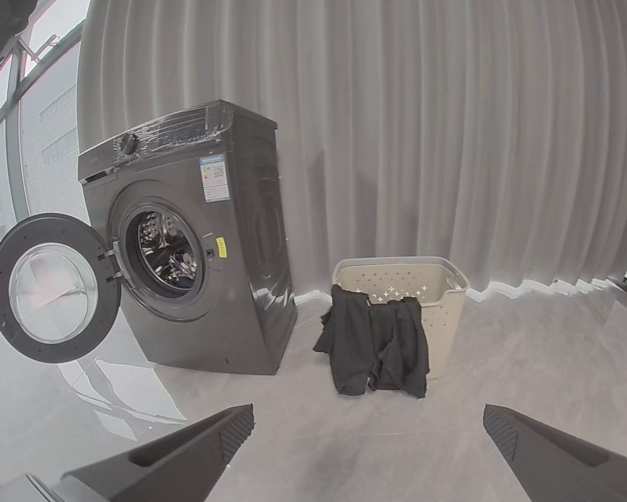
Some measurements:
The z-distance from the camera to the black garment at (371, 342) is 23.4 inches.
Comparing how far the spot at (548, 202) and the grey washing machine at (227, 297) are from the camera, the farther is the spot at (548, 202).
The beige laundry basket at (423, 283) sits 31.9 inches from the camera.
